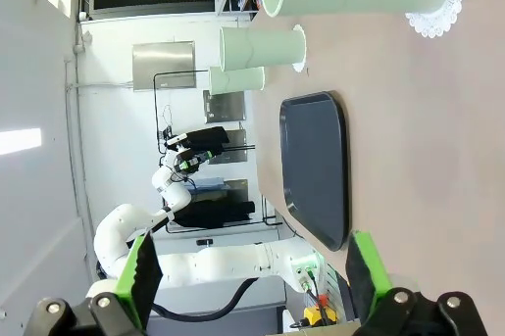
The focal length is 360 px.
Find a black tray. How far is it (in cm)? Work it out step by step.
Position in the image: (314, 132)
Endpoints: (312, 94), (320, 240)
Apparent size = sqrt((320 - 312)^2 + (240 - 94)^2) = 146 px
True size ≈ 26.6 cm
Depth = focal length * true size / apparent size = 360 * 26.6 / 146 = 65.6 cm
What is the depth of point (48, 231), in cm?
307.8
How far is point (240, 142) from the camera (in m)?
4.42
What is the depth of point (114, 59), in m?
4.26
